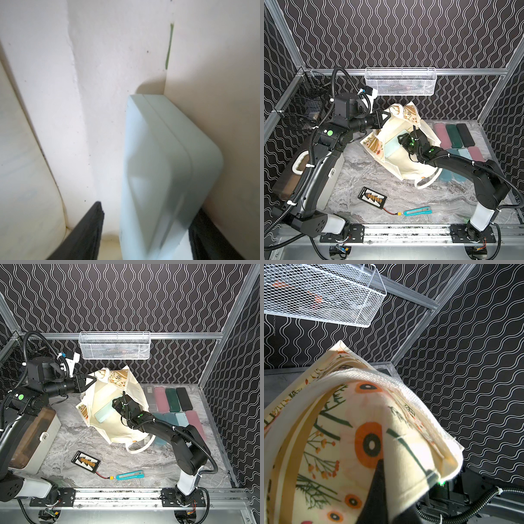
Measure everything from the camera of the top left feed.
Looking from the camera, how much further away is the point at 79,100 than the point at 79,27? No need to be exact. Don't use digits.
three centimetres
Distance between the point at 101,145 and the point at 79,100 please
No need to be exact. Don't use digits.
five centimetres
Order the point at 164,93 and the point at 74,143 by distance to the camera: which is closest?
the point at 164,93
